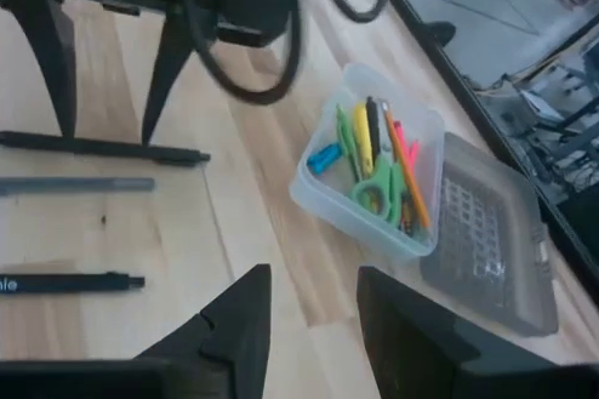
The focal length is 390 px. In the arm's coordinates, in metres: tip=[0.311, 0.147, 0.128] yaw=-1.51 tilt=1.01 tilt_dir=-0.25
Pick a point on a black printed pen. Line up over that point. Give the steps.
Black printed pen: at (11, 283)
Spot straight below the gripper: (179, 373)
Gap right in the picture: about -0.095 m
Gap up in the picture: about 0.035 m
Picture right, in the arm's axes = (cos(yaw), sin(yaw)) = (cos(-1.51), sin(-1.51)) = (0.061, -0.998)
Picture up, in the arm's axes = (-sin(yaw), cos(yaw)) = (0.998, 0.061)
Move = gap right * picture right + gap up * picture up = -0.095 * (0.061, -0.998) + 0.035 * (0.998, 0.061) = (0.029, 0.097) m
New position = tip + move = (0.311, 0.147) + (0.029, 0.097) = (0.340, 0.244) m
Length of the move = sqrt(0.029^2 + 0.097^2) = 0.101 m
Lined up to begin with (within 0.02 m)? 0.101 >= 0.02, so no
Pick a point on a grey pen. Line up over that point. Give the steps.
Grey pen: at (23, 183)
Spot straight below the gripper: (179, 373)
Gap right in the picture: about -0.110 m
Gap up in the picture: about 0.100 m
Picture right, in the arm's axes = (cos(yaw), sin(yaw)) = (cos(-1.51), sin(-1.51)) = (0.061, -0.998)
Picture up, in the arm's axes = (-sin(yaw), cos(yaw)) = (0.998, 0.061)
Move = gap right * picture right + gap up * picture up = -0.110 * (0.061, -0.998) + 0.100 * (0.998, 0.061) = (0.093, 0.116) m
New position = tip + move = (0.311, 0.147) + (0.093, 0.116) = (0.404, 0.263) m
Length of the move = sqrt(0.093^2 + 0.116^2) = 0.149 m
Lined up to begin with (within 0.02 m)? 0.149 >= 0.02, so no
